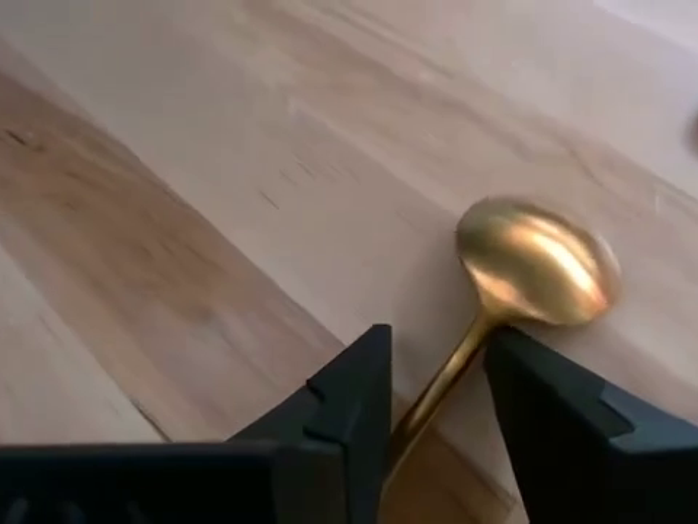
**I'd like the distance from the camera to the gold spoon located at column 525, row 284. Round it.**
Around 10 cm

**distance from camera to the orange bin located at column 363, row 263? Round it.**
Orange bin not visible

